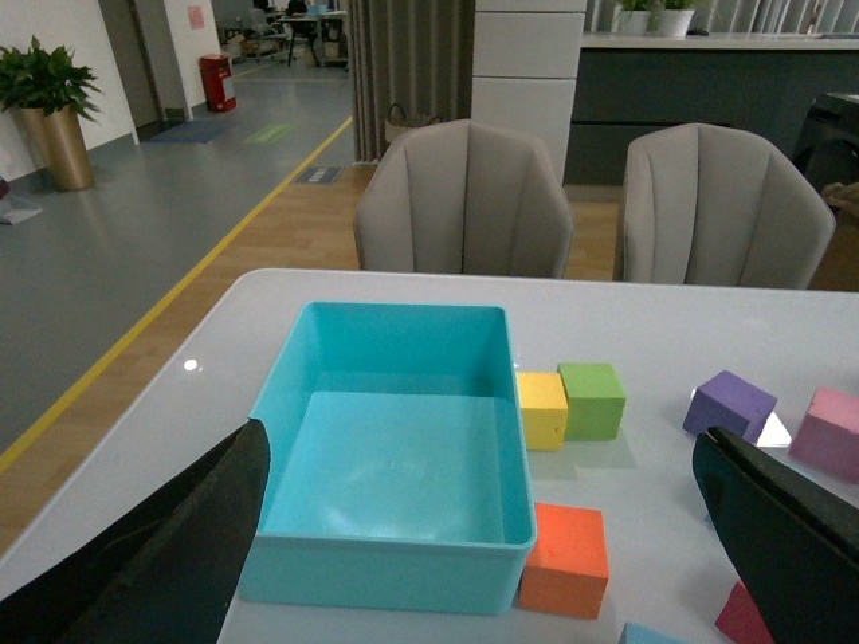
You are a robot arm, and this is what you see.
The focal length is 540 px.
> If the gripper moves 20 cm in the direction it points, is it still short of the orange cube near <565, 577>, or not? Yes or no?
No
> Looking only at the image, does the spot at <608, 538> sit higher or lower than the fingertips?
In the image, the spot at <608, 538> appears lower than the fingertips.
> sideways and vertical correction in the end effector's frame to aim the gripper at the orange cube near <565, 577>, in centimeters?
Move 9.3 cm to the right and 28.6 cm down.
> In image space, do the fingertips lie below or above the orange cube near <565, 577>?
The fingertips appear above the orange cube near <565, 577> in the image.
